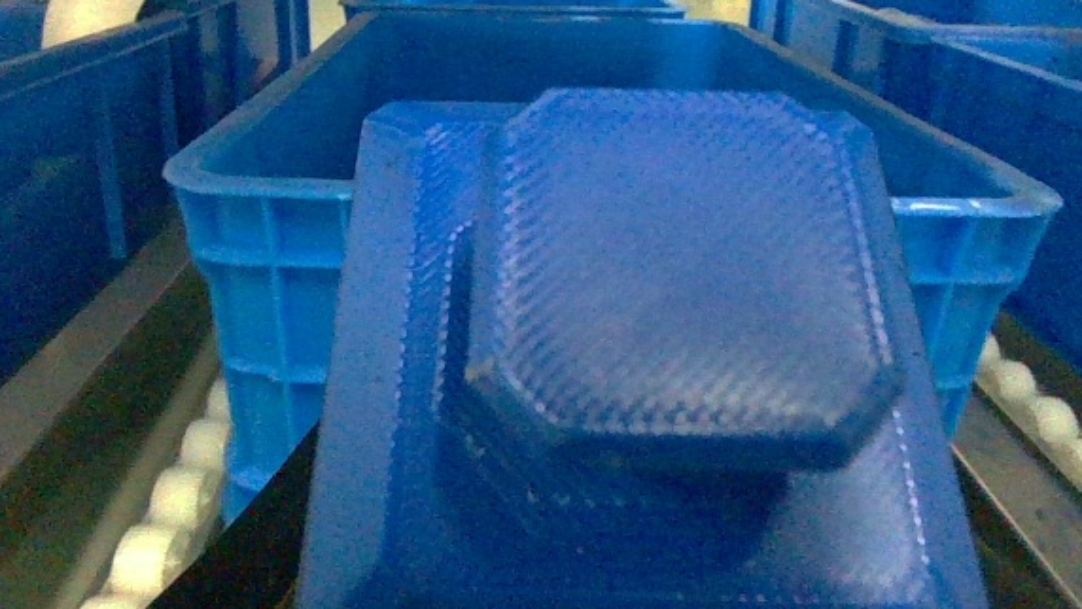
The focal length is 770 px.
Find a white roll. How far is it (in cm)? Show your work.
Position in the image: (148, 558)
Endpoints: (140, 595), (158, 524)
Size in pixels = sqrt((158 - 140)^2 + (595 - 524)^2) = 73 px
Real size ≈ 2.9 cm
Distance = focal length * real size / size in pixels = 770 * 2.9 / 73 = 30.6 cm
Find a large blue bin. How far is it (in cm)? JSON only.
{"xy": [261, 222], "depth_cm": 25.9}
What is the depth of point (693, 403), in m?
0.064
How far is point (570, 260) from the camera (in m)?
0.072
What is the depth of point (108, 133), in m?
0.505
